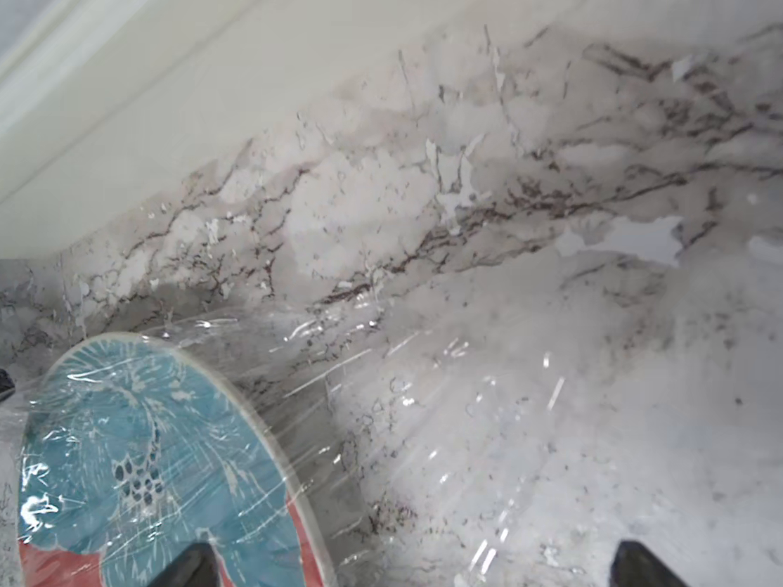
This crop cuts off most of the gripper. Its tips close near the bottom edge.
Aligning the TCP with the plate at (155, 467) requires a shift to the left.
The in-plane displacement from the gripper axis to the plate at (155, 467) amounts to 0.115 meters left and 0.074 meters down.
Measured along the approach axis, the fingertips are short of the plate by 0.102 meters.
